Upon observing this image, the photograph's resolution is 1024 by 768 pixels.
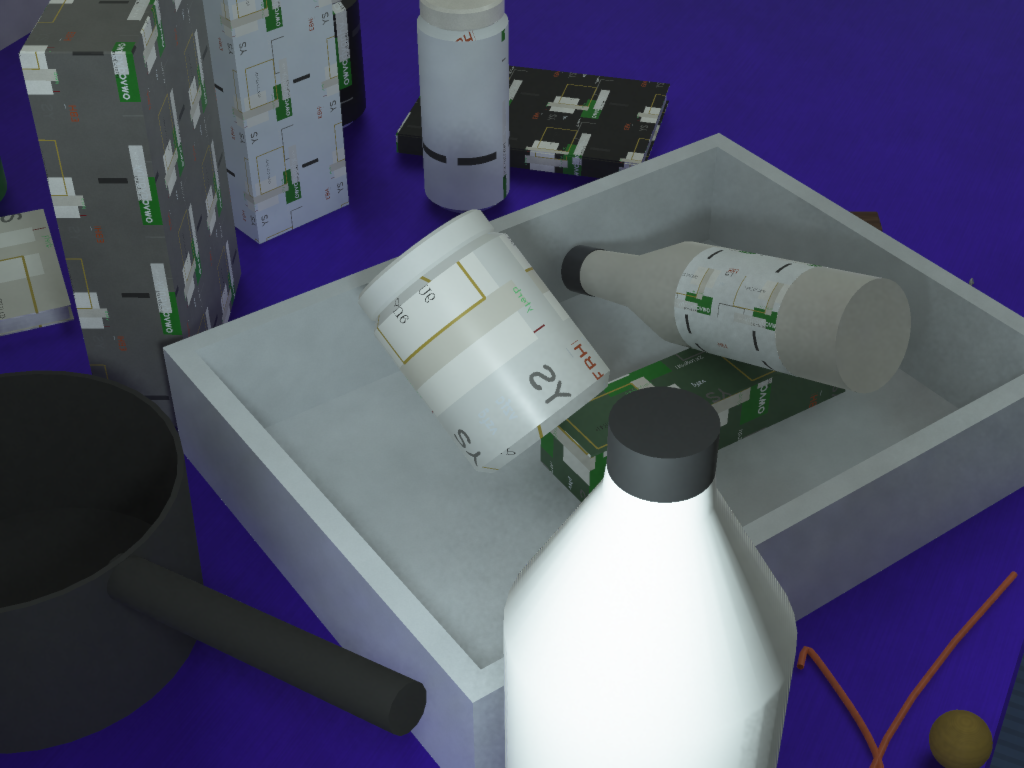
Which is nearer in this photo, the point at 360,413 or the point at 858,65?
the point at 360,413

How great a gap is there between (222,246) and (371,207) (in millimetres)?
154

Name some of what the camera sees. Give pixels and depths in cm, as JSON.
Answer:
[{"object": "jar", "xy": [482, 340], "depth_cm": 74.3}, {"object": "ball", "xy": [960, 740], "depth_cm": 67.7}]

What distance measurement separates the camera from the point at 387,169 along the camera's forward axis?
3.652 ft

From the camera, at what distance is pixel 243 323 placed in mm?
840

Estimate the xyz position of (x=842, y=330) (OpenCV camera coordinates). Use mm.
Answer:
(165, -27, 759)

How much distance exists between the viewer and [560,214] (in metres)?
0.934

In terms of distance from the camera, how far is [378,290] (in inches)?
29.85

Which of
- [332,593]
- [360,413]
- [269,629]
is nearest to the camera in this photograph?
[269,629]

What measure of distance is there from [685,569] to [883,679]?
0.361 m

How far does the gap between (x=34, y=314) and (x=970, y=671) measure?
0.598m

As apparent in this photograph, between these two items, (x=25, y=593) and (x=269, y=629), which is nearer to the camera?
(x=269, y=629)

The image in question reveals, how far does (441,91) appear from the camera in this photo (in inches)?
39.53

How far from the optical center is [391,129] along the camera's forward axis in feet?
3.804

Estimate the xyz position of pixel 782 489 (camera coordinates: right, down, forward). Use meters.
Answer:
(0.149, 0.058, 0.838)

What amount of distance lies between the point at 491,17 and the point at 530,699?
63.1cm

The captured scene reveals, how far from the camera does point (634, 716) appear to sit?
421mm

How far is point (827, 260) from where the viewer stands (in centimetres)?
93.9
